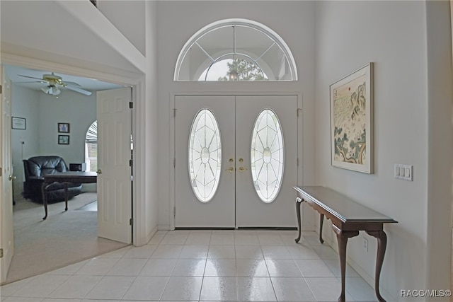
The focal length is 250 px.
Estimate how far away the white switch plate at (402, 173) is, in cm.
190.1
